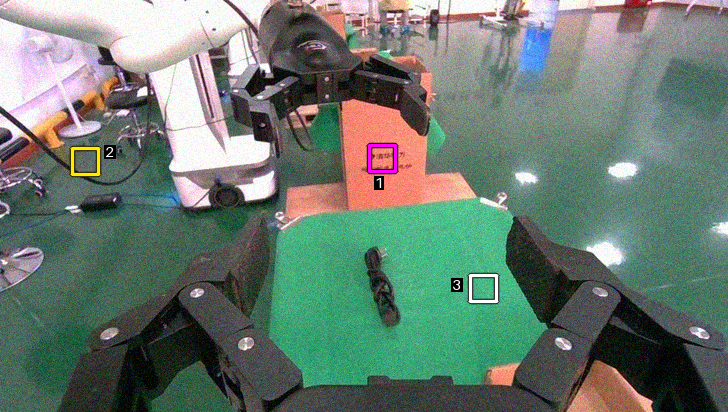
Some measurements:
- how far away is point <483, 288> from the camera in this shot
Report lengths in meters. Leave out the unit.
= 0.76
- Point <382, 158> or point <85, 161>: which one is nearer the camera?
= point <382, 158>
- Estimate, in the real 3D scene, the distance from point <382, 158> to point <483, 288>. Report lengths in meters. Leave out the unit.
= 1.05
